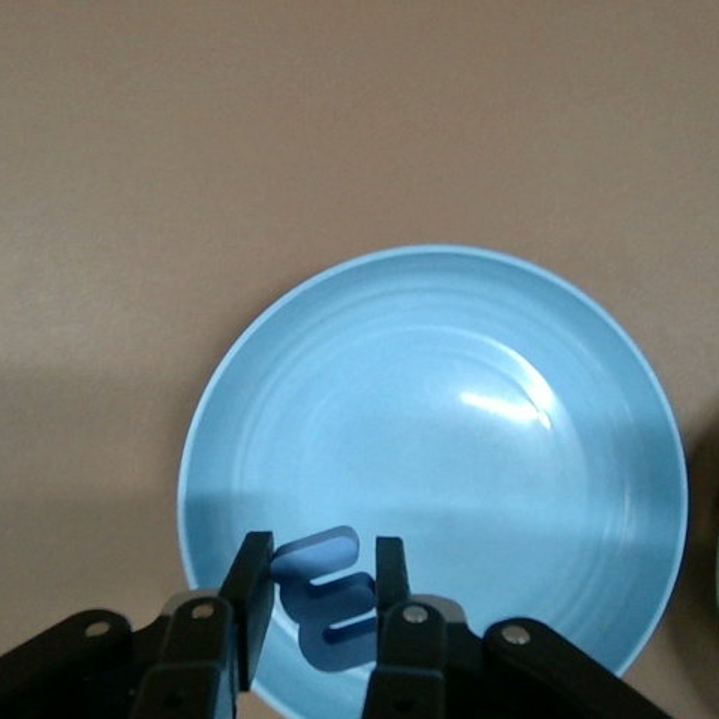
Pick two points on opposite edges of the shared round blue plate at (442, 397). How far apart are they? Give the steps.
Physical span: about 18.7 cm
Opposite edges: (206, 390), (687, 489)
Apparent span = sqrt((687 - 206)^2 + (489 - 390)^2) = 491 px
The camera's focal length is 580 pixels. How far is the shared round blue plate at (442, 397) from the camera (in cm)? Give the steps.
Distance = focal length * physical span / apparent span = 580 * 18.7 / 491 = 22.1 cm
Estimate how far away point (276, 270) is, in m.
0.244
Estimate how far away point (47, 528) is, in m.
0.237
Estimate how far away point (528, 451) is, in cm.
24.2
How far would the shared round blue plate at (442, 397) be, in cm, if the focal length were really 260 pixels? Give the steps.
Distance = focal length * physical span / apparent span = 260 * 18.7 / 491 = 9.9 cm
